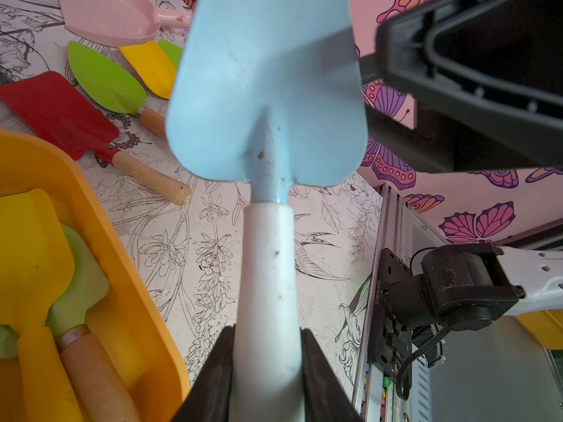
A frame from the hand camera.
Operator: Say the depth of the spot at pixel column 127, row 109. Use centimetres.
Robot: 28.5 centimetres
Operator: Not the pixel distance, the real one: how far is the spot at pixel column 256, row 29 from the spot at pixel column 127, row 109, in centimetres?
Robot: 29.7 centimetres
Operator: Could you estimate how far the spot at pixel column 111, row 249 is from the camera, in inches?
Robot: 6.3 inches
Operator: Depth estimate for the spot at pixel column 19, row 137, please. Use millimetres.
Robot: 156 millimetres
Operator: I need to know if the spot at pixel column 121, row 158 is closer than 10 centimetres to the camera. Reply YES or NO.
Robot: NO
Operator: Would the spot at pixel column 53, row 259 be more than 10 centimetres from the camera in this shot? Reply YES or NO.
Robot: YES
